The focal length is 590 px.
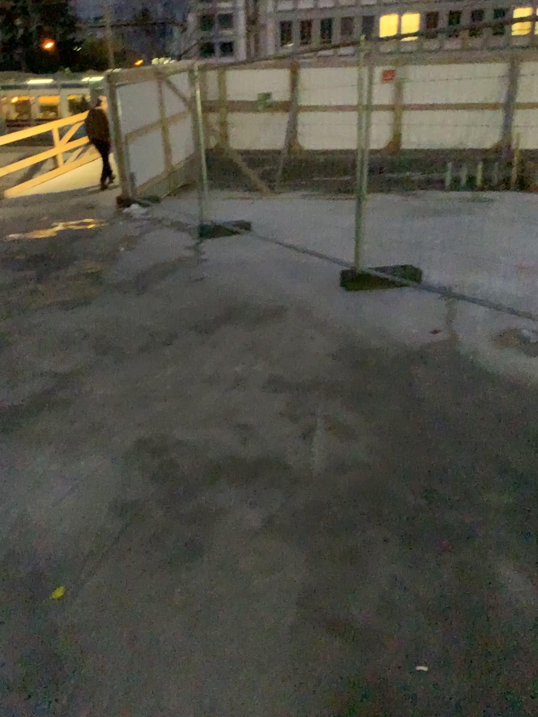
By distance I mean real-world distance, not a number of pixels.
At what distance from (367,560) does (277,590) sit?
35cm

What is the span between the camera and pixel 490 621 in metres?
1.83

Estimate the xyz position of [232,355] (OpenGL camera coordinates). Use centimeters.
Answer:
(-23, -3, -378)

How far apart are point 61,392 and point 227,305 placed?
66.5 inches

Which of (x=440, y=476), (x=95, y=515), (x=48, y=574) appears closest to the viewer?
(x=48, y=574)

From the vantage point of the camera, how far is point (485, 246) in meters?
4.20

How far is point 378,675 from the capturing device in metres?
1.66

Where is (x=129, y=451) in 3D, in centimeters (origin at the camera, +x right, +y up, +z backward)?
(-65, -47, -276)

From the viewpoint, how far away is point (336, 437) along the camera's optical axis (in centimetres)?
285

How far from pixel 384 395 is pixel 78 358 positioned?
6.34 feet

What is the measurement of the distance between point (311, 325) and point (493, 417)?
1.60 m

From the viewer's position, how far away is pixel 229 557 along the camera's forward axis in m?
2.11

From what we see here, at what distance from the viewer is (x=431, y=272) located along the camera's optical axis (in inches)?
186

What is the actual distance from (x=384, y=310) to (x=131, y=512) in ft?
8.99

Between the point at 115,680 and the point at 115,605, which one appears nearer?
the point at 115,680

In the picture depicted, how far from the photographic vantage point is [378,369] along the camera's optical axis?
140 inches

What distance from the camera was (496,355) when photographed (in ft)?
12.1

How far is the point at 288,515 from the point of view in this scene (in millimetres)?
2316

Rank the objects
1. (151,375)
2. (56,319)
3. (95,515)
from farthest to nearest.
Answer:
(56,319), (151,375), (95,515)

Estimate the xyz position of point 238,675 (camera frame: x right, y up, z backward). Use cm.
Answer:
(-8, -92, -168)

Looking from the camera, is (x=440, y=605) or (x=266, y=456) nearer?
(x=440, y=605)

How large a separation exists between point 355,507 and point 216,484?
593 millimetres

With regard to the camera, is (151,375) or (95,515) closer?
(95,515)
